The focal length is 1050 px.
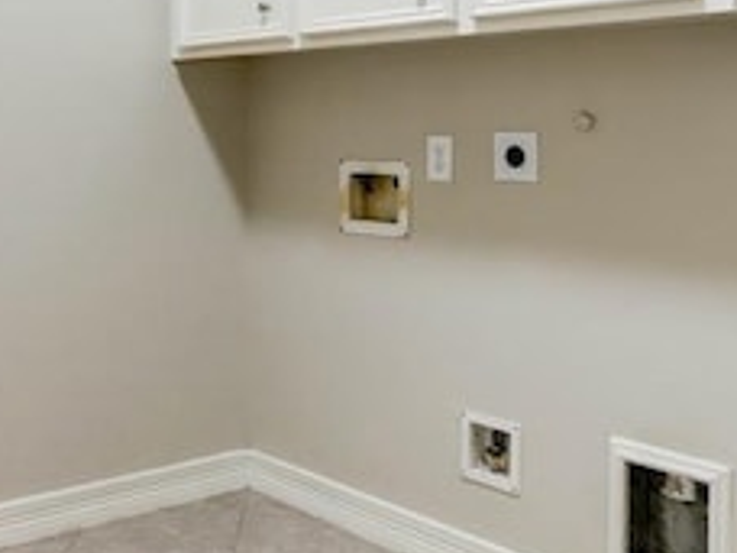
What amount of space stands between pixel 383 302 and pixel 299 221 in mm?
380

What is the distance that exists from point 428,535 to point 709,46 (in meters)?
1.34

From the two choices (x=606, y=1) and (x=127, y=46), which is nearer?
(x=606, y=1)

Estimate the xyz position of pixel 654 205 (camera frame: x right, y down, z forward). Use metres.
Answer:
(0.56, -0.16, 2.34)

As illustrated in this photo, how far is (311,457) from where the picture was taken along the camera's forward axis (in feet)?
10.2

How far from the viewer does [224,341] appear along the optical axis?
322cm

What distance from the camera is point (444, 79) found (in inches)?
105

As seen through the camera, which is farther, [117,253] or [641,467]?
[117,253]

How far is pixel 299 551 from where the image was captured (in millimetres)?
2833

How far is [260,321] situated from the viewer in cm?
322

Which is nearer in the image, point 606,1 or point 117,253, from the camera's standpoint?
point 606,1

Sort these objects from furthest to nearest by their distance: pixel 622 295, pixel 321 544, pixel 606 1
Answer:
pixel 321 544
pixel 622 295
pixel 606 1

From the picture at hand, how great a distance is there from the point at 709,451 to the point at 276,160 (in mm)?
1406

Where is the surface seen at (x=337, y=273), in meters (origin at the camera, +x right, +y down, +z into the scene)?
(-0.10, -0.01, 2.99)

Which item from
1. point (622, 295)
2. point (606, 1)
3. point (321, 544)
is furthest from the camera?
point (321, 544)

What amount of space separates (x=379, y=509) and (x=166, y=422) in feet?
2.14

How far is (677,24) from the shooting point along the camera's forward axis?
88.9 inches

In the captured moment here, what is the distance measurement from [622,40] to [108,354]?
61.0 inches

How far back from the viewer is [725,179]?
7.33ft

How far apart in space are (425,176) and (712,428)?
2.84 ft

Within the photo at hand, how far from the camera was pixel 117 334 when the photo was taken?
293cm

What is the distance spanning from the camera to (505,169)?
2571mm

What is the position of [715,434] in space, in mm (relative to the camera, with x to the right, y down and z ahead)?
(651, 298, 2305)
